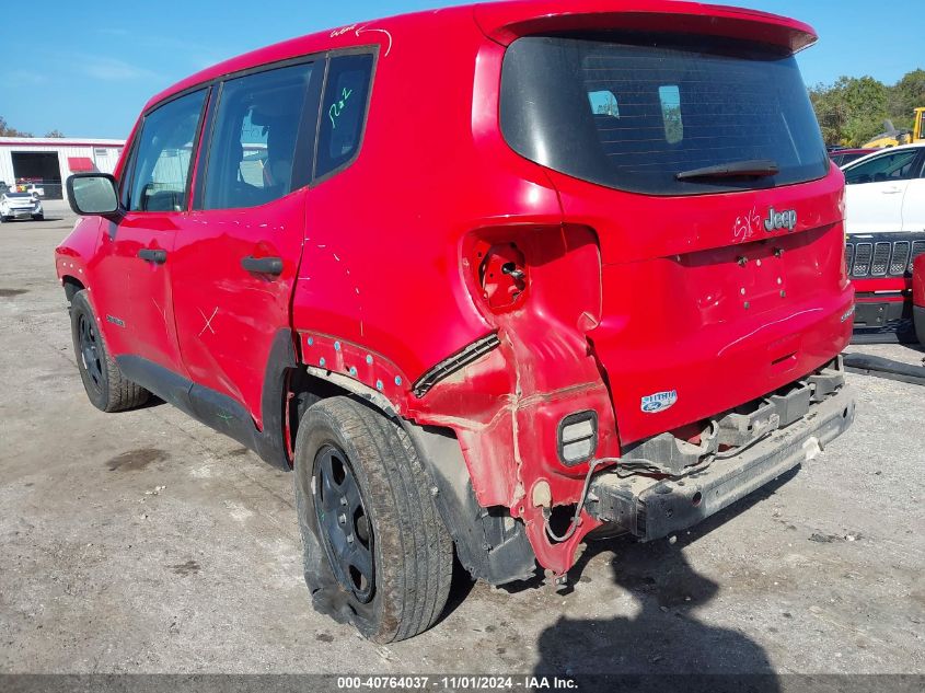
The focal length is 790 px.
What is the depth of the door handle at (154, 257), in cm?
413.3
